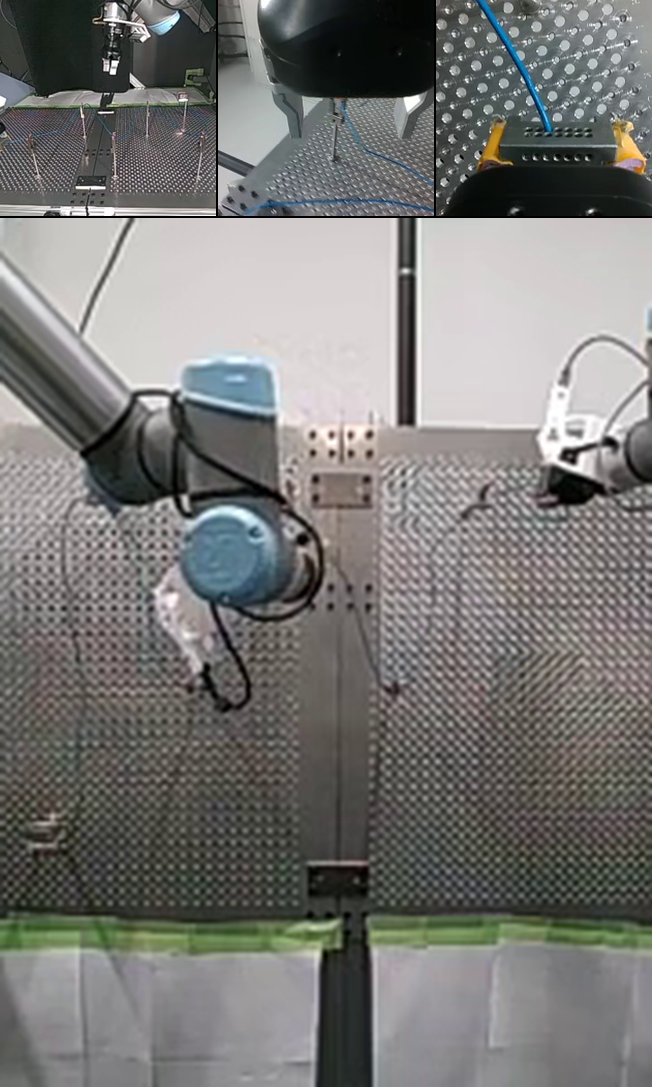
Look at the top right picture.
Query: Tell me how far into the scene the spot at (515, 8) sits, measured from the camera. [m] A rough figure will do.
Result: The camera is 0.29 metres from the spot at (515, 8).
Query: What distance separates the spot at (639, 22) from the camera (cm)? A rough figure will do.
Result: Somewhere near 28 centimetres.
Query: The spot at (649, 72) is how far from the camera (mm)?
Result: 285 millimetres.
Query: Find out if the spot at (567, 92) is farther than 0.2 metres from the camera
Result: yep
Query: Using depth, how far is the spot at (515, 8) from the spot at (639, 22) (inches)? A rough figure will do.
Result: approx 4 inches
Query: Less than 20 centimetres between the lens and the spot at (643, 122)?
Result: nope
